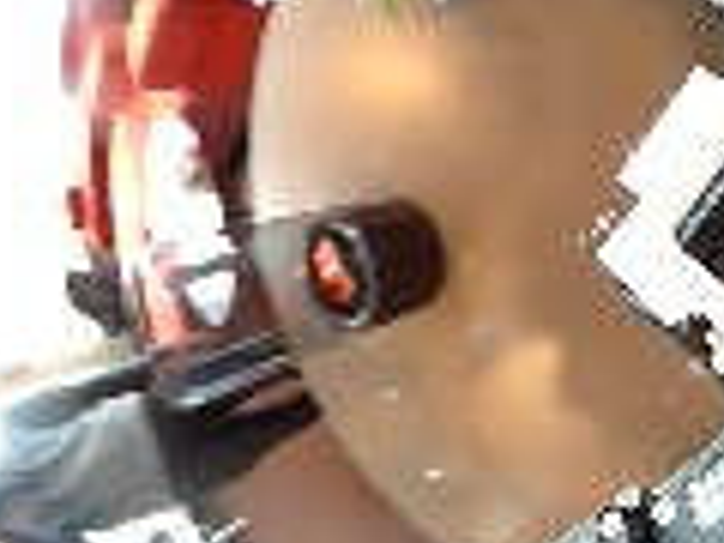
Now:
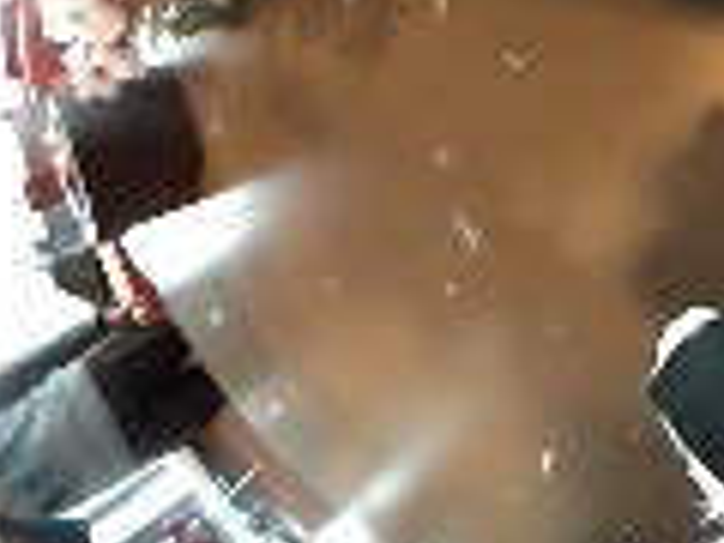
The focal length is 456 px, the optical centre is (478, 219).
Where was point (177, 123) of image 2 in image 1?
[434, 252]
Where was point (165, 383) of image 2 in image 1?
[217, 427]
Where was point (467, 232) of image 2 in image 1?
[695, 368]
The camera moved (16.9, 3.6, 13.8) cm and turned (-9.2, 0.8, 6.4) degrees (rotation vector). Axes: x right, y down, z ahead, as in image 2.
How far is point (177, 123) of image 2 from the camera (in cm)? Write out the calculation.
Match in image 1: (434, 252)
Lens distortion: too large to triangulate
Depth by eye ≈ 28.8 cm
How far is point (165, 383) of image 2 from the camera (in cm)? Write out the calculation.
Match in image 1: (217, 427)
Lens distortion: too large to triangulate
Depth by eye ≈ 110.1 cm
